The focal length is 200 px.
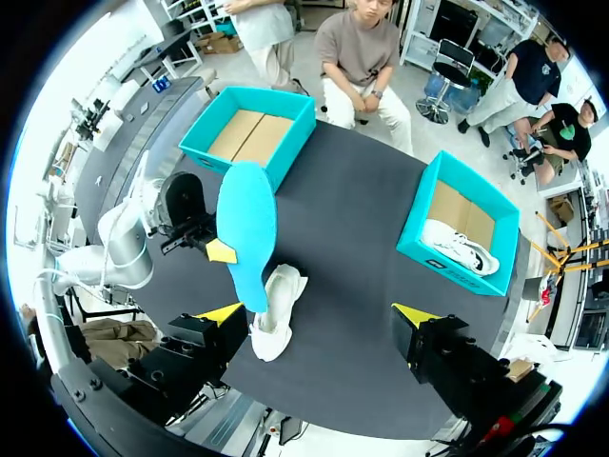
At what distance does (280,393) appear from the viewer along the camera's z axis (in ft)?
1.580

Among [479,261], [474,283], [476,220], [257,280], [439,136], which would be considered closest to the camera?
[257,280]

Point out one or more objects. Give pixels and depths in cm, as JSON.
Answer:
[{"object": "sneaker", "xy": [277, 309], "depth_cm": 44.4}, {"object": "insole", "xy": [246, 229], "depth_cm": 20.8}]

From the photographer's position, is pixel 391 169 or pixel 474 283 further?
pixel 391 169

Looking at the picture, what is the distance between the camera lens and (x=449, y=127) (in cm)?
156.0

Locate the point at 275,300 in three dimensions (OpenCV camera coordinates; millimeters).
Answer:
(-108, 161, 462)

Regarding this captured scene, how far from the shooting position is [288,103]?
0.560 metres

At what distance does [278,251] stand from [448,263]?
18.18 inches

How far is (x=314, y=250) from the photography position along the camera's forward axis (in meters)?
0.562

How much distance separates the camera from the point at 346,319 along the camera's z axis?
0.523 m

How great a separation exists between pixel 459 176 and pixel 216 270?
825 mm

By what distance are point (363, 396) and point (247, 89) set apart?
3.610 ft

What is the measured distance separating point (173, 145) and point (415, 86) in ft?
8.060

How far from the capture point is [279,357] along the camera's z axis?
1.665 feet

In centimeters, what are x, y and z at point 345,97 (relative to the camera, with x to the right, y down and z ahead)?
(14.7, -76.6, 92.5)

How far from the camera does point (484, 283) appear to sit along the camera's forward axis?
389 millimetres

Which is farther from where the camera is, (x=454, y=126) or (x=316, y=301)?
(x=454, y=126)

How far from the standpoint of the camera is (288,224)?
579 millimetres
